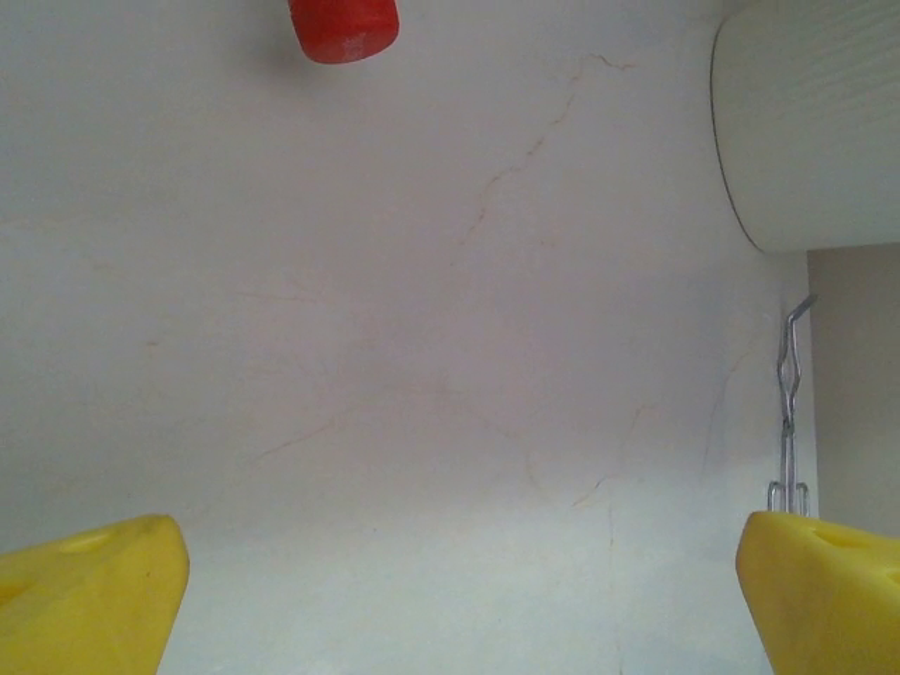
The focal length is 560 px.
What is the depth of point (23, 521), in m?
0.124
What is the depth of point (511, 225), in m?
0.254
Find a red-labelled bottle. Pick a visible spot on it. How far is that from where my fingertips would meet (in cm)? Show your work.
Where the fingertips would meet: at (459, 542), depth ≈ 9.4 cm
Red-labelled bottle: at (339, 31), depth ≈ 15.1 cm
Forward = object depth − fingertip depth = 15.1 − 9.4 = 5.7 cm
Right of the fingertips ≈ -3.2 cm
Down from the fingertips ≈ -11.9 cm
Total distance = √(forward² + right² + down²) = √(5.7² + (-3.2)² + (-11.9)²) = 13.6 cm
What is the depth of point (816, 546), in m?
0.075
